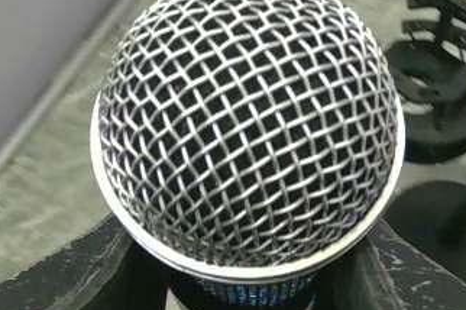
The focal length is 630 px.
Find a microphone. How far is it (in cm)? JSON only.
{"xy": [248, 126], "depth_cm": 9.0}
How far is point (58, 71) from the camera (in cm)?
61.1
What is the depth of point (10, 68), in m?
0.542
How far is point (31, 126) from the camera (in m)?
0.554
